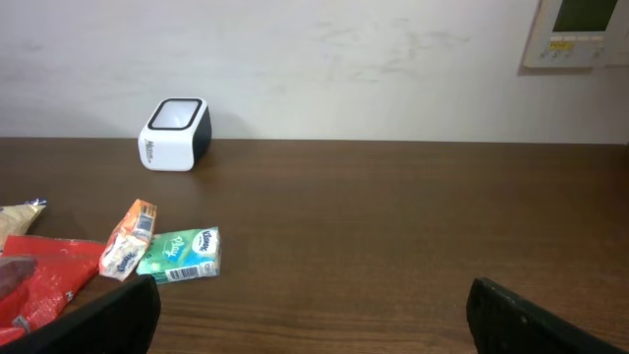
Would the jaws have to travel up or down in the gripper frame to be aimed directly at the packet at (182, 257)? Down.
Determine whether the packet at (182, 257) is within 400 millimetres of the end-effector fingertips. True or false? True.
